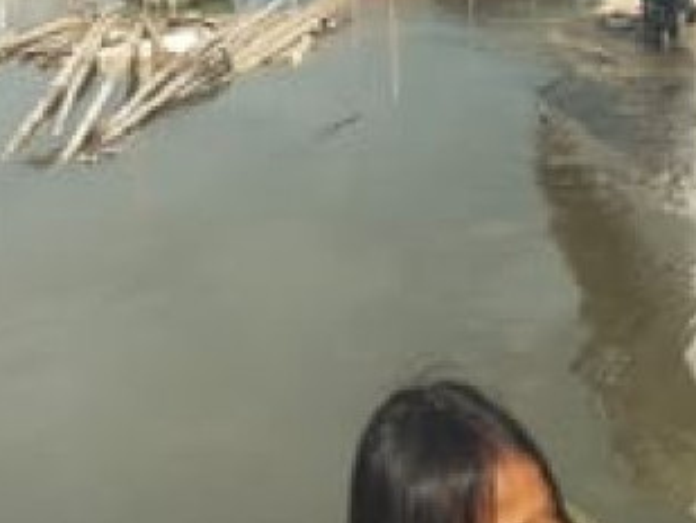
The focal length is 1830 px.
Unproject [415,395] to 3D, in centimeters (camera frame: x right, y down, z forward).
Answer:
(9, 17, 235)

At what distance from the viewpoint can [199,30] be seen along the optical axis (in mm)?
19924

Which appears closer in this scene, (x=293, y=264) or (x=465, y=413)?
(x=465, y=413)

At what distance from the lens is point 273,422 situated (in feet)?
22.1

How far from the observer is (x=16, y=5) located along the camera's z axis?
2761 cm

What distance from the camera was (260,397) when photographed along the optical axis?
23.1 feet

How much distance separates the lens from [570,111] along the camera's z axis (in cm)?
1457

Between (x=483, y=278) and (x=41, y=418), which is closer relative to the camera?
(x=41, y=418)

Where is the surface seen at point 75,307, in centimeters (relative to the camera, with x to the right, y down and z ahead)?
(-128, 22, 864)

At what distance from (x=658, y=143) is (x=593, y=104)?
2299 mm

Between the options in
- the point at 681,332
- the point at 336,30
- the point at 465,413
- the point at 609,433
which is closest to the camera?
the point at 465,413

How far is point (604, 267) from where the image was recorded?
904 centimetres

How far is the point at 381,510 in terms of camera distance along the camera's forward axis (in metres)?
2.33

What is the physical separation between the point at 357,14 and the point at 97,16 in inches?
176

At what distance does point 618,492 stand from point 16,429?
231 cm

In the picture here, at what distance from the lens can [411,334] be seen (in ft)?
25.9

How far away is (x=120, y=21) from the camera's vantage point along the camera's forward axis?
21466 mm

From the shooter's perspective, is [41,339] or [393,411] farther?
[41,339]

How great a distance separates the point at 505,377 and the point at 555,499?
4.86 m

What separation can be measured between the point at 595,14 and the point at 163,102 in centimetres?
905

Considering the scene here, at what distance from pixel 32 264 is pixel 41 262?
6cm

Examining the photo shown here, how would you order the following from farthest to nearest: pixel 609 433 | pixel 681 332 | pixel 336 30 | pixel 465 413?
pixel 336 30
pixel 681 332
pixel 609 433
pixel 465 413

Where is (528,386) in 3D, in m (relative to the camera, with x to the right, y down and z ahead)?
(0.70, 0.48, 7.09)
